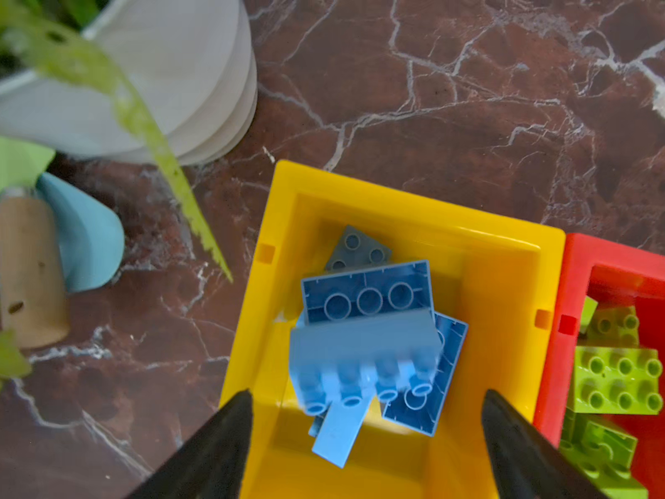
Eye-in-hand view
Estimate the distance between the fingertips and the blue lego at (416, 409). (in inches) No need to be exact. 3 inches
Is the yellow bin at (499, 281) sitting left or right of the fingertips? right
Which do the jaws come closer to, the blue brick at (360, 361) or the white flower pot at (178, 44)? the blue brick
Report the distance the yellow bin lies ahead of the fingertips along the gripper's heading. (in inches) No need to be exact. 2 inches
